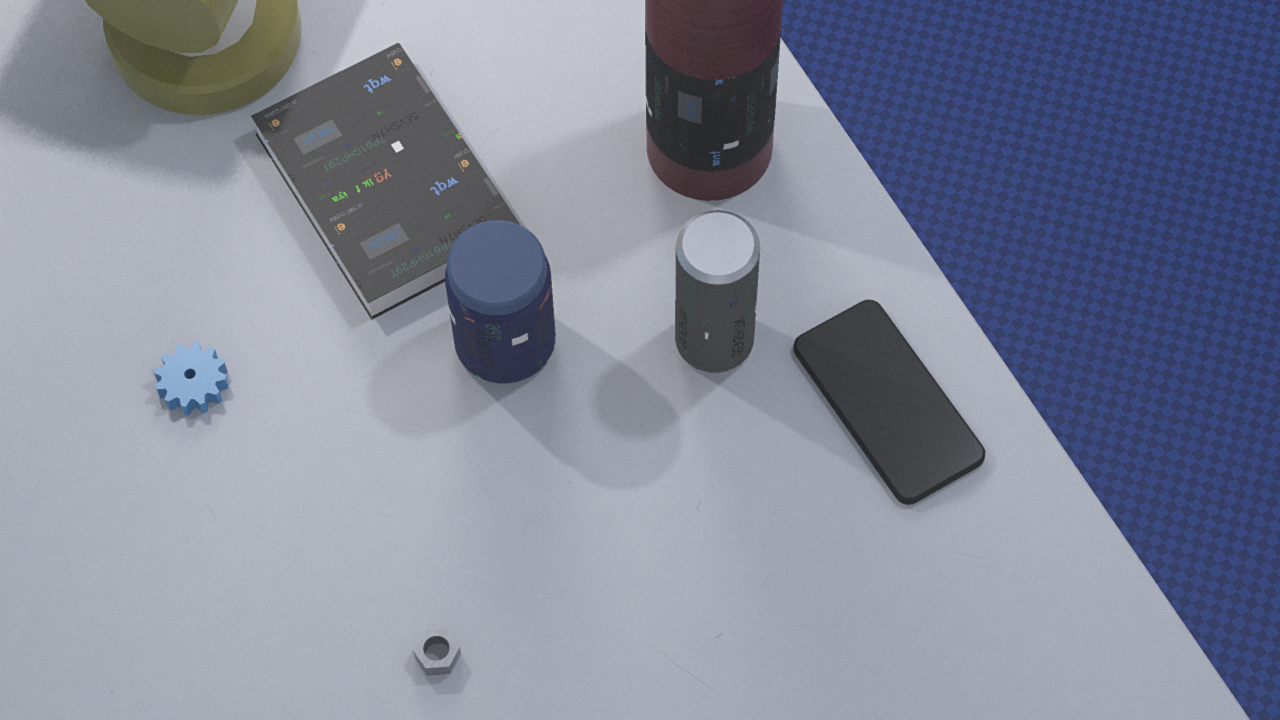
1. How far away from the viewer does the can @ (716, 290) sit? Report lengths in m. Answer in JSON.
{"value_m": 1.71}
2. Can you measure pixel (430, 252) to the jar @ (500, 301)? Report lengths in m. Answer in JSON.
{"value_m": 0.13}
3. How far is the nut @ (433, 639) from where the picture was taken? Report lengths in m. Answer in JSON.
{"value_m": 1.73}
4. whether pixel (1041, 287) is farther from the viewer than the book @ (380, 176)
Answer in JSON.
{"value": true}
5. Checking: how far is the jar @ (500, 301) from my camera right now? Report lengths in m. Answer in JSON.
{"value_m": 1.72}
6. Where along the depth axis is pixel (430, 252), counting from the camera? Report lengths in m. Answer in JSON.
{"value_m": 1.84}
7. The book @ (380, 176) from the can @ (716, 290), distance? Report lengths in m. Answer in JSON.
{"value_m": 0.28}
